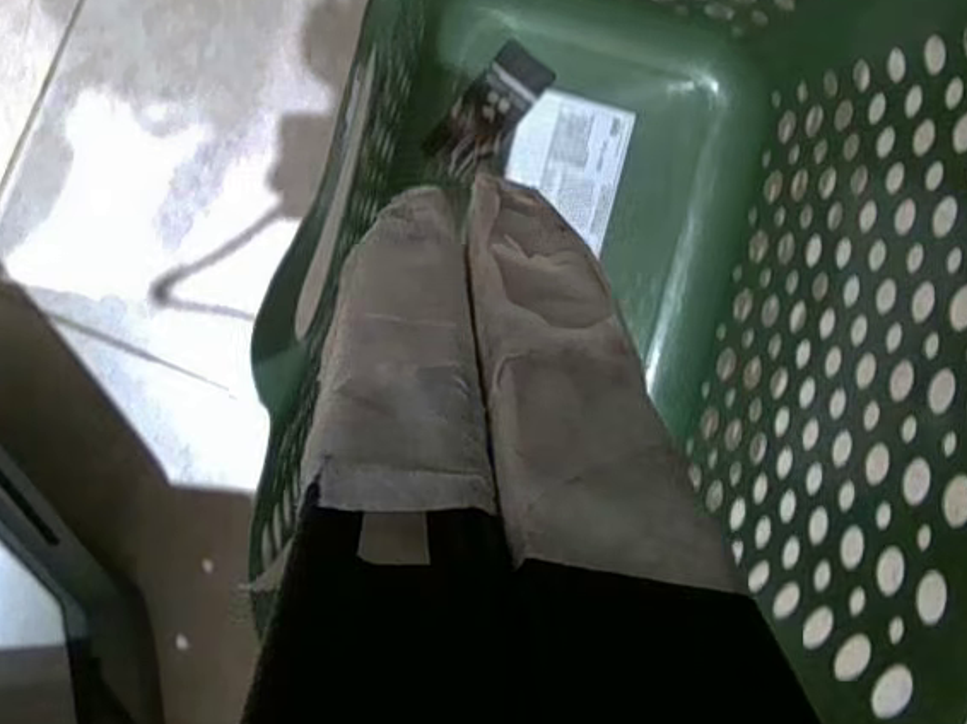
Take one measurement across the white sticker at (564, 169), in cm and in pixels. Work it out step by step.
Actual size ≈ 7.3 cm
Endpoints: (509, 154), (618, 184)
Size in the image = √((618 - 509)² + (184 - 154)²) = 113 px
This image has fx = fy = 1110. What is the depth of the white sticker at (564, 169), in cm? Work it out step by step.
Distance = focal length × actual size / size in the image = 1110 × 7.3 / 113 = 71.7 cm
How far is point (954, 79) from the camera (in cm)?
51.3
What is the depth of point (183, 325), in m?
0.701
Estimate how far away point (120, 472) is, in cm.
70.2
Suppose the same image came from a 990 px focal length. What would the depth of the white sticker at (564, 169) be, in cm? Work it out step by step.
Distance = focal length × actual size / size in the image = 990 × 7.3 / 113 = 64.0 cm
